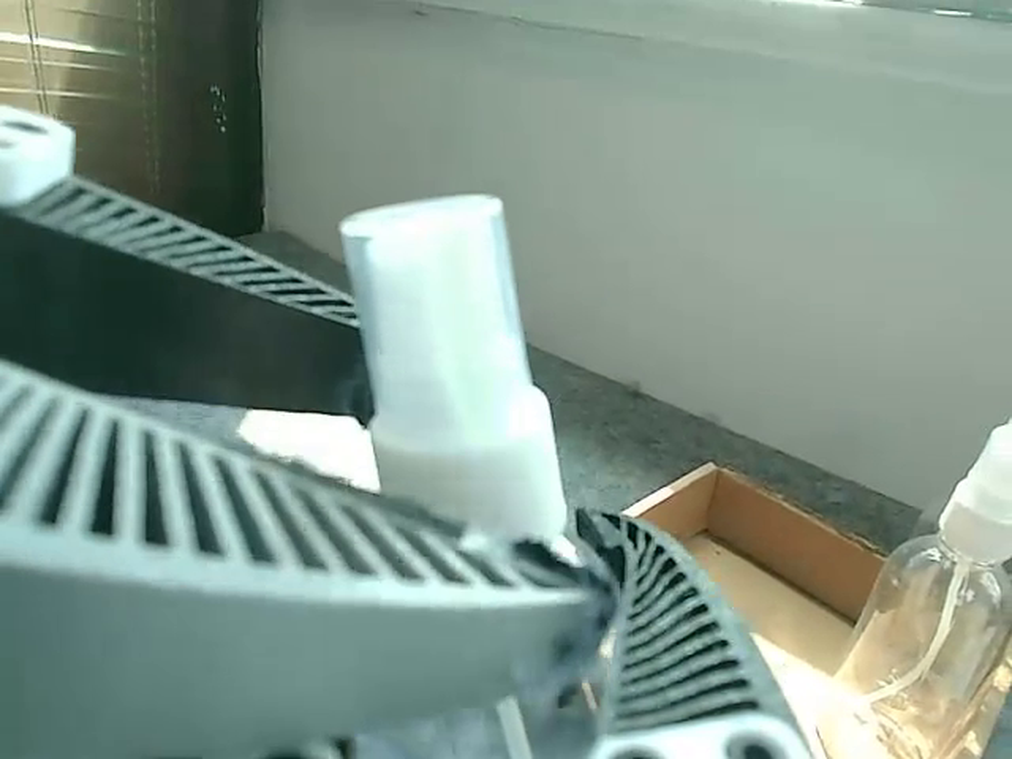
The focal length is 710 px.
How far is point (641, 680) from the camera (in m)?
0.082
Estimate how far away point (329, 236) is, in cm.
70.8
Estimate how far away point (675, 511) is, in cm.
36.3
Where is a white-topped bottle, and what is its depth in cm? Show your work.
Pixel: (462, 430)
Opposite edges: (373, 387), (526, 363)
Size in pixels = sqrt((526 - 373)^2 + (387 - 363)^2) = 155 px
Real size: about 1.9 cm
Distance from the camera = focal length * real size / size in pixels = 710 * 1.9 / 155 = 8.7 cm
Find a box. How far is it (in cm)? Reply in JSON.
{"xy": [796, 576], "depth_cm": 35.6}
